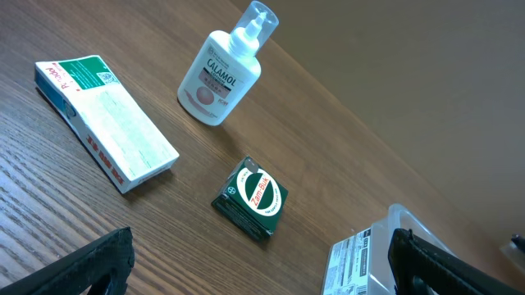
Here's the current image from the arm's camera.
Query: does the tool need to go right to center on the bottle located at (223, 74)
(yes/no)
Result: no
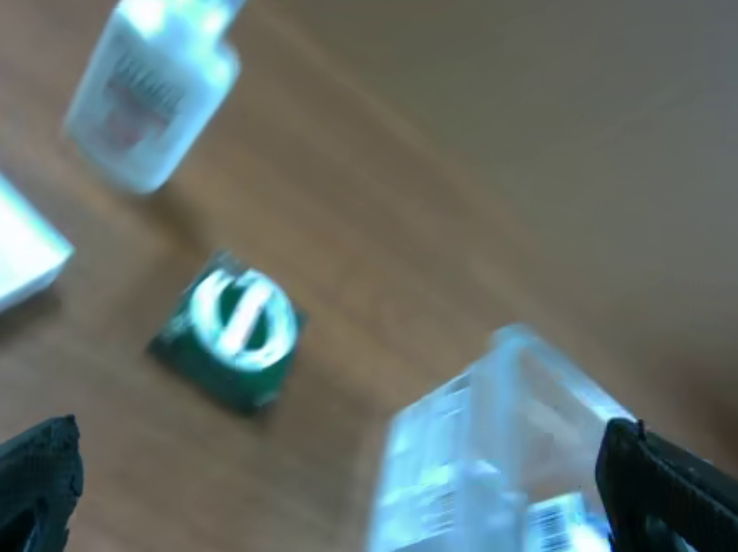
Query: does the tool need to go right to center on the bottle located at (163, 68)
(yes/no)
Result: no
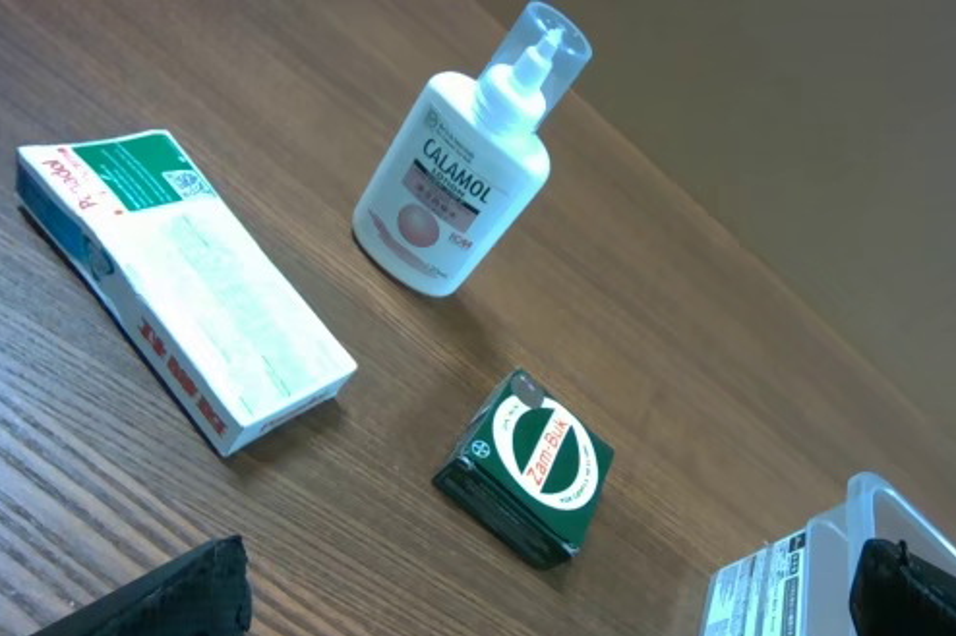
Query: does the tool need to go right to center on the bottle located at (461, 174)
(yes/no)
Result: no
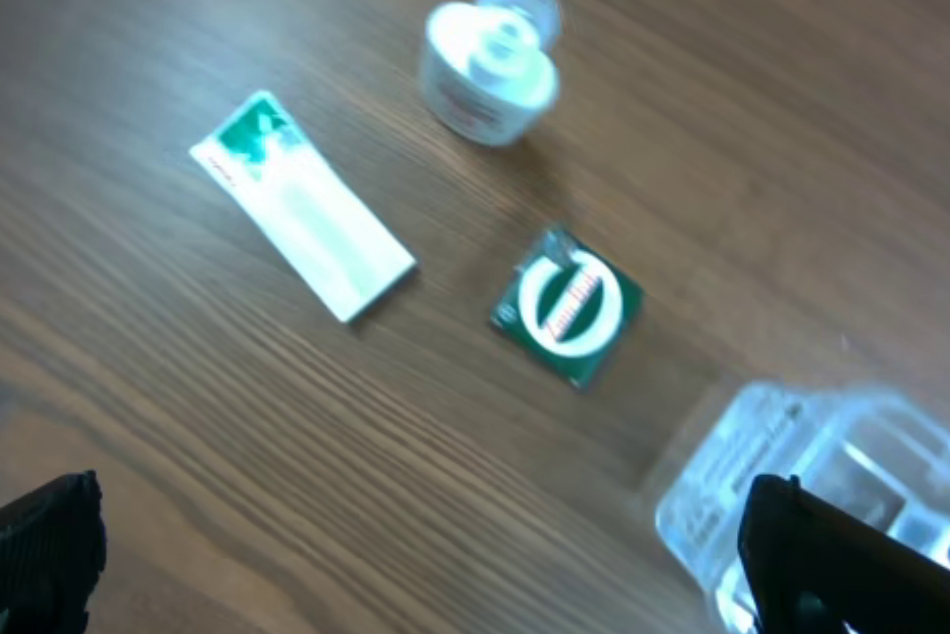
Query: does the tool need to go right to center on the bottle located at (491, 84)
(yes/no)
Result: yes
